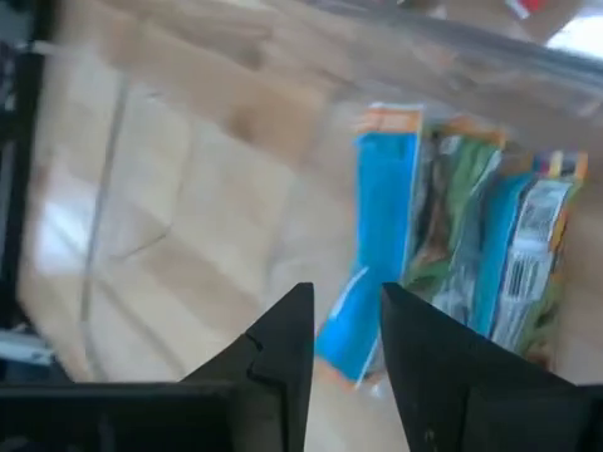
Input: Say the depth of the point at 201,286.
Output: 0.293 m
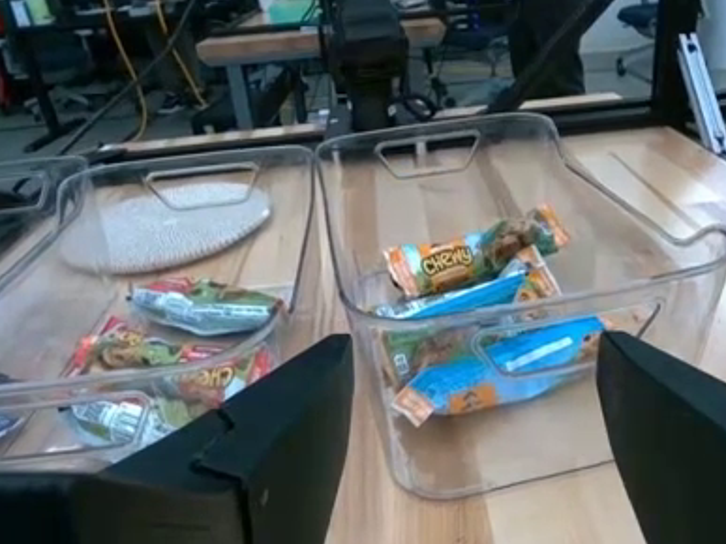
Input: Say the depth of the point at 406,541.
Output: 0.264 m
